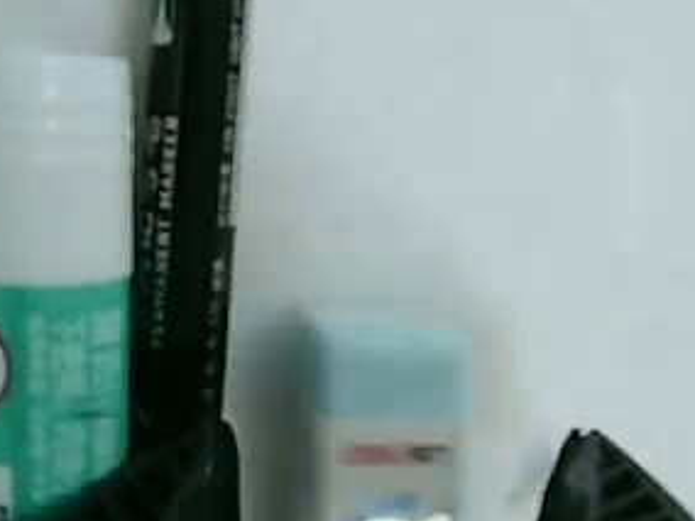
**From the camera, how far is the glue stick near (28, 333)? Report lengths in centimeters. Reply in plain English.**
The depth of the glue stick near (28, 333) is 12.2 cm.

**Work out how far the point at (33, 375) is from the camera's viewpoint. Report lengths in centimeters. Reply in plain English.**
The camera sees the point at (33, 375) at a depth of 12.3 cm.

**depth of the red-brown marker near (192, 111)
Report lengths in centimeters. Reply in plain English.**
The red-brown marker near (192, 111) sits 13.5 cm from the camera.

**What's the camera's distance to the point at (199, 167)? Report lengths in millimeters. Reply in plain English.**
The point at (199, 167) has a depth from the camera of 136 mm.

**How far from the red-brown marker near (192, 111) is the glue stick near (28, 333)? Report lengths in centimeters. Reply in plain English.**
Measured point to point, the glue stick near (28, 333) and the red-brown marker near (192, 111) are 3.4 cm apart.

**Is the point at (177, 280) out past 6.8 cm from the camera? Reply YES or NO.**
YES

